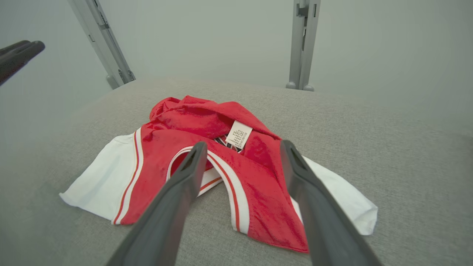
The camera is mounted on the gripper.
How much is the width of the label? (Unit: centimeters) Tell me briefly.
Around 2.6 cm, I'd say.
